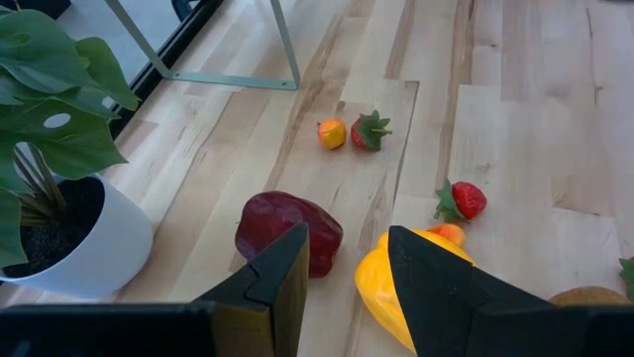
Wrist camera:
Told to pick the object farther right in the photo, which should the robot choose: the yellow pepper seen at [372, 277] or the maroon fruit seen at [273, 211]?
Answer:
the yellow pepper
Is this statement false or true: the yellow pepper seen at [372, 277] is not to the left of the maroon fruit seen at [273, 211]?
Answer:
true
Would the yellow fruit seen at [331, 133] lead if the yellow fruit seen at [331, 133] and the yellow pepper seen at [372, 277] got reeled in toward the camera together?
Answer:
no
Sweeping your gaze down the frame from its upper edge, which would you notice first, the yellow fruit seen at [331, 133] or the yellow pepper seen at [372, 277]?
Answer:
the yellow fruit
